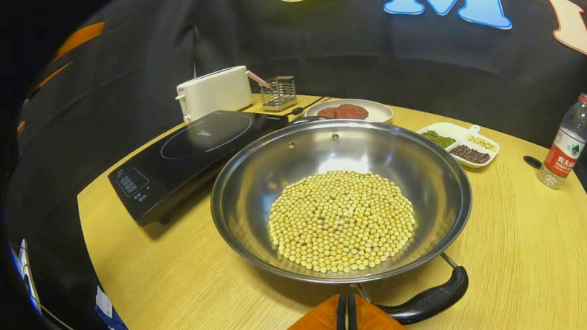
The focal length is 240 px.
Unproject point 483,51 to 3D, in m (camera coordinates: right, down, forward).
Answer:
(0.454, -0.382, 0.388)

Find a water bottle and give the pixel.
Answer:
(566, 142)

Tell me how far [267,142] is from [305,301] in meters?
0.235

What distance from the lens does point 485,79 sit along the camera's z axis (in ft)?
1.391

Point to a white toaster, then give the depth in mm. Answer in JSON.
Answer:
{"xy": [215, 91], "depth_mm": 628}

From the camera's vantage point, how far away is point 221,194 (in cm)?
24.1

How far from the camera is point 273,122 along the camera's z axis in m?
0.450

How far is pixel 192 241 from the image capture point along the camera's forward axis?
0.272 m

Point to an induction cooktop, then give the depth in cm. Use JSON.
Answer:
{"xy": [187, 153], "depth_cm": 38.9}

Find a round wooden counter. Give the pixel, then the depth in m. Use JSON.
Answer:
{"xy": [533, 282], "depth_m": 0.115}

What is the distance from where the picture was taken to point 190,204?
0.339 meters

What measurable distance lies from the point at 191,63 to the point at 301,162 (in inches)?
38.61

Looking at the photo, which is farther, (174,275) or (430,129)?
(430,129)

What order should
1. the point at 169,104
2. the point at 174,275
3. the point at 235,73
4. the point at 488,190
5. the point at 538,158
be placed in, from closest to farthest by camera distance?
the point at 174,275, the point at 488,190, the point at 538,158, the point at 235,73, the point at 169,104

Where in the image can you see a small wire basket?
[277, 91]

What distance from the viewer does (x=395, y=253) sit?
0.201 metres

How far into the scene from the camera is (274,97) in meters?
0.664

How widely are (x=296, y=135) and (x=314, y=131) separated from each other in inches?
1.15

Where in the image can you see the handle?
(425, 302)

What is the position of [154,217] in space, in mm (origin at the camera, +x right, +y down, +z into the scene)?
(-197, 69, 273)

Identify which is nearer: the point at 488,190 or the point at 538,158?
the point at 488,190

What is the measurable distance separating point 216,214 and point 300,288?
11.5 cm

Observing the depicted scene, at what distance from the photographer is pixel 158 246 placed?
0.271m
